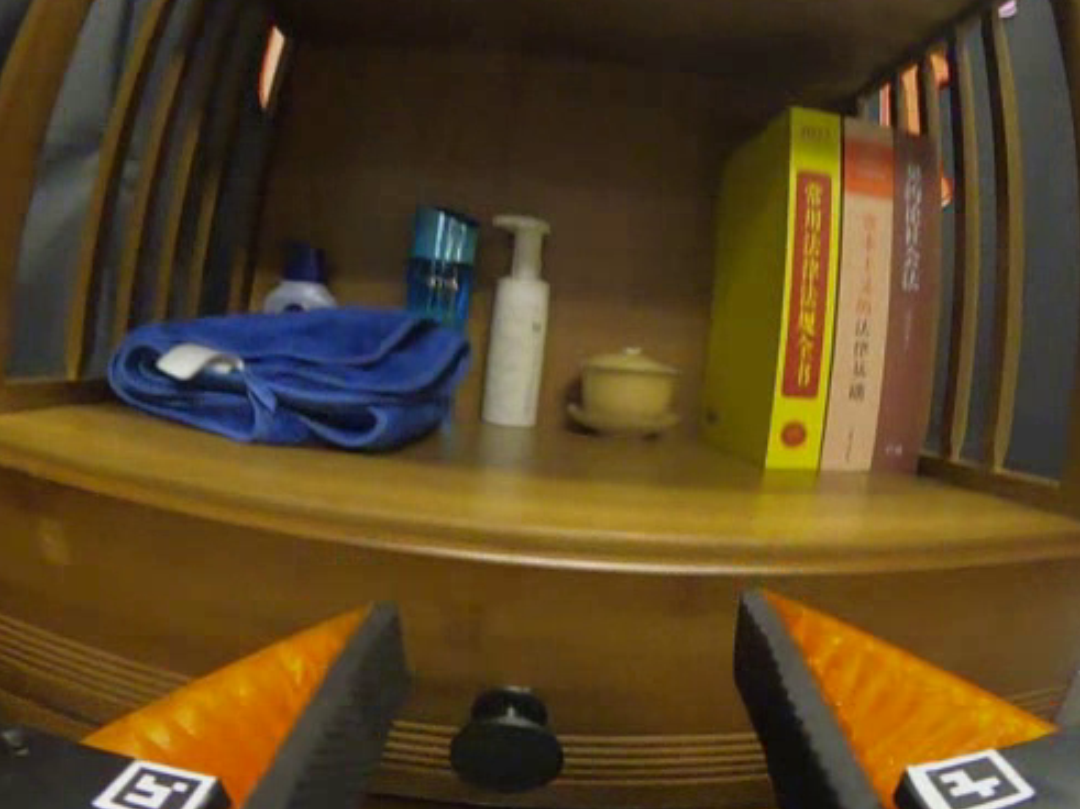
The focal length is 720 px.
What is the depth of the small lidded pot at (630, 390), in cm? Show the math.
Real span ~ 8.4 cm
Opposite edges: (568, 392), (676, 392)
Span in the image = 676 - 568 = 108 px
Distance = focal length * real span / span in the image = 720 * 8.4 / 108 = 56.0 cm
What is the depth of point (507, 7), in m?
0.536
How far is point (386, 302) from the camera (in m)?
0.611
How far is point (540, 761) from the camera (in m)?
0.202
